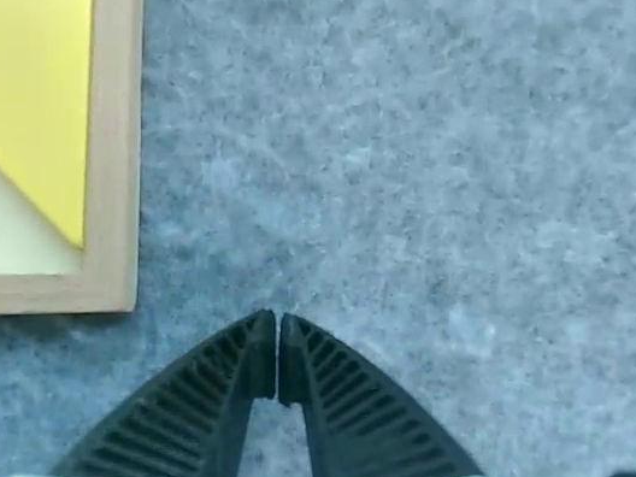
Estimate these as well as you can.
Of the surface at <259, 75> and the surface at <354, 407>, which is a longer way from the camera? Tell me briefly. The surface at <259, 75>.
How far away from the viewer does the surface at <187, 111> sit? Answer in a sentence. That's 14 cm.
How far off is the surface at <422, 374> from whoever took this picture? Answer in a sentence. I'd say 14 cm.
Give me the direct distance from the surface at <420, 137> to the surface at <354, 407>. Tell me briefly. approx 8 cm
